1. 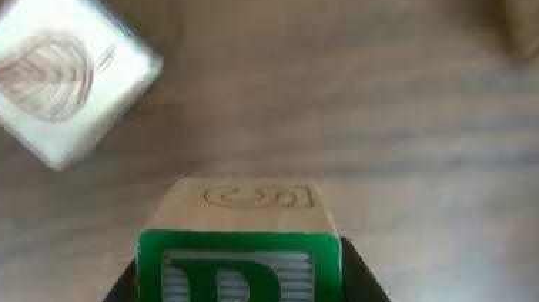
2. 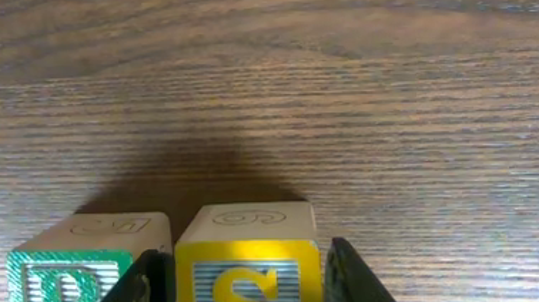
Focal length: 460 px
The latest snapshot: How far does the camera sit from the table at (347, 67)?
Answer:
12.3 centimeters
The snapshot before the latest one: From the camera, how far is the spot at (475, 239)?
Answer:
14.5 centimeters
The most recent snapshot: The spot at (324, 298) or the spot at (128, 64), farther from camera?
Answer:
the spot at (128, 64)
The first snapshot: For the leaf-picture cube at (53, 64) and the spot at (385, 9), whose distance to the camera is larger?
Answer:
the spot at (385, 9)
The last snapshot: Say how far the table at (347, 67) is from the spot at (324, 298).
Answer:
6.0 centimeters
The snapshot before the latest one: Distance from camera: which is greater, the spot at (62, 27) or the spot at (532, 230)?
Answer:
the spot at (532, 230)
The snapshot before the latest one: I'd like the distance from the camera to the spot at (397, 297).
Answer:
14.4 centimeters
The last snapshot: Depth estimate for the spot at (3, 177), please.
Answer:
13.2 centimeters
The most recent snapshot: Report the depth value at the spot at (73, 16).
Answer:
12.5 centimeters
